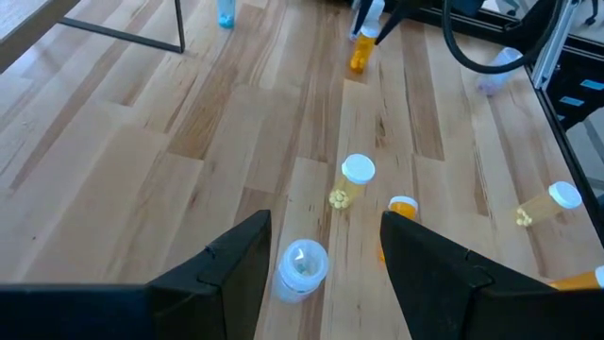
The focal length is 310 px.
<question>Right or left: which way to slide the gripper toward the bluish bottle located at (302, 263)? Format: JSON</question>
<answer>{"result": "left"}</answer>
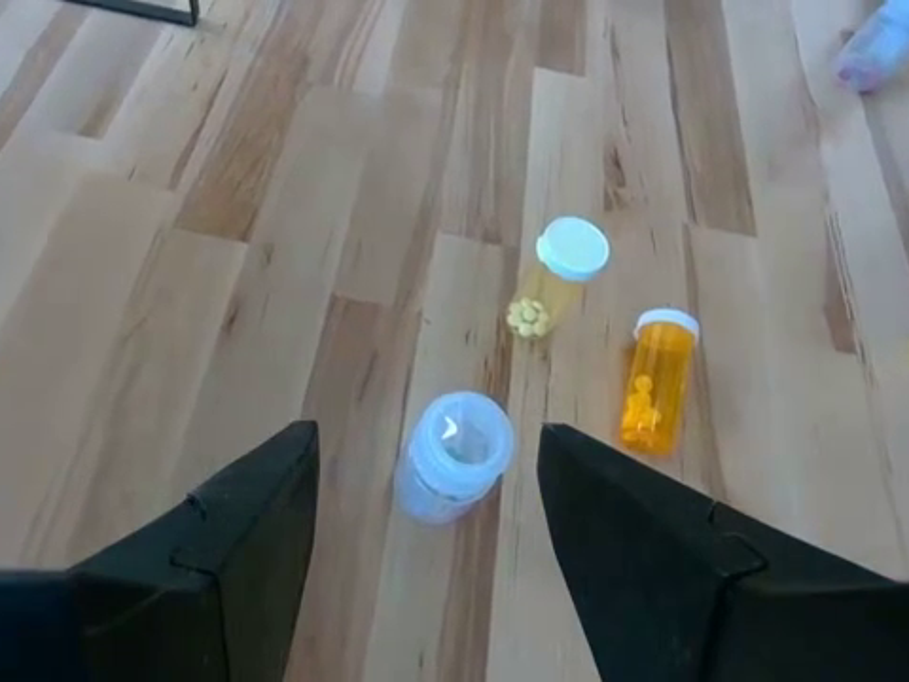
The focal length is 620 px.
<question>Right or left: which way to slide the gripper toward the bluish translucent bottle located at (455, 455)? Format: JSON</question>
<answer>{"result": "right"}</answer>
